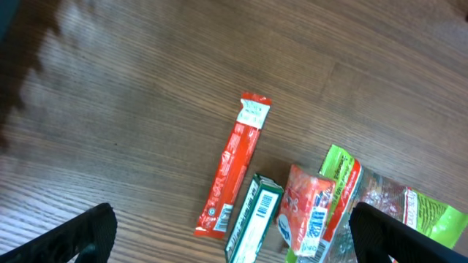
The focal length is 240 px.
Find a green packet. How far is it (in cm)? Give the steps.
Location: (262, 200)
Endpoints: (238, 216), (267, 228)
Apparent size = √((267 - 238)² + (228 - 216)²) = 31 px
Actual size ≈ 3.1 cm
Depth = focal length × actual size / apparent size = 240 × 3.1 / 31 = 24.0 cm
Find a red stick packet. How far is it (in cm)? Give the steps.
Location: (213, 219)
Endpoints: (208, 236), (258, 94)
Apparent size = √((258 - 208)² + (236 - 94)²) = 151 px
Actual size ≈ 15.4 cm
Depth = focal length × actual size / apparent size = 240 × 15.4 / 151 = 24.5 cm
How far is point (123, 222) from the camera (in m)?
0.235
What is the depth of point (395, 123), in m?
0.279
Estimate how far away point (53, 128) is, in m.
0.214
